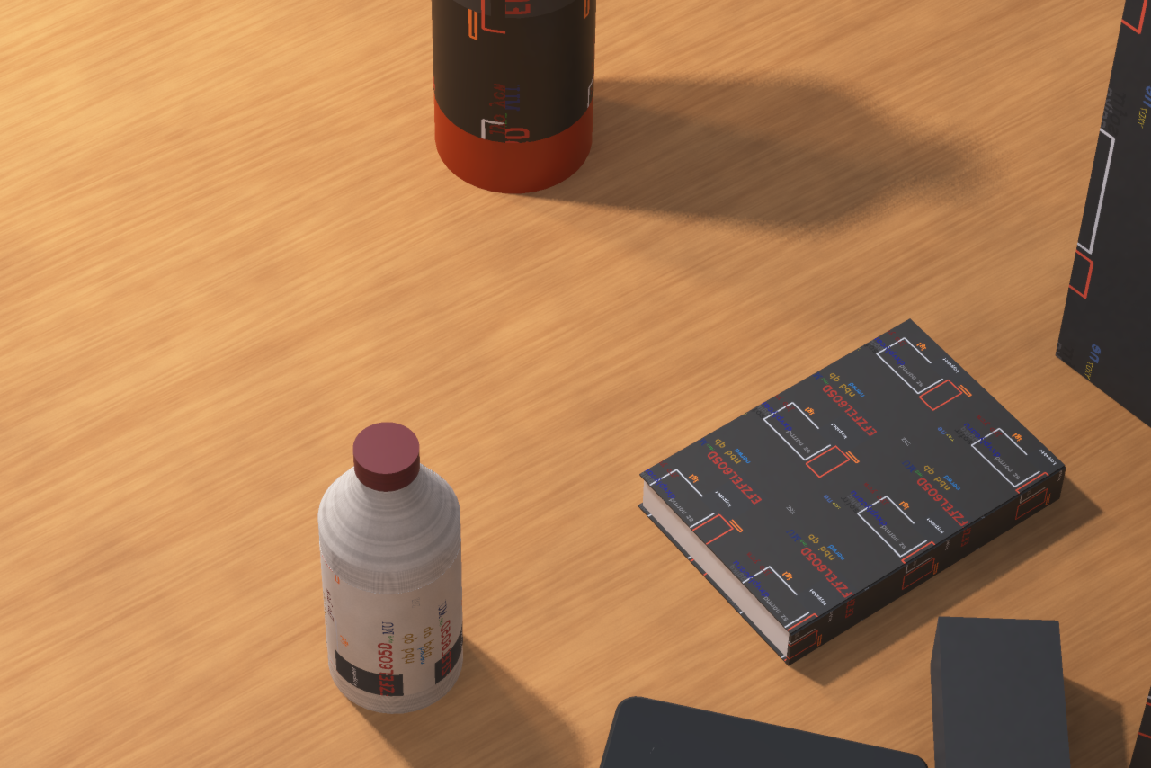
pixel (340,627) depth value = 153 cm
more remote of pixel (985,303) and the bottle @ (391,576) = Pixel (985,303)
spatial distance the book @ (850,489) to the bottle @ (391,576) = 27 cm
Distance (pixel (340,627), pixel (109,379)) = 24 cm
the book @ (850,489) range from camera = 163 cm
pixel (702,695) z distance from camera = 158 cm
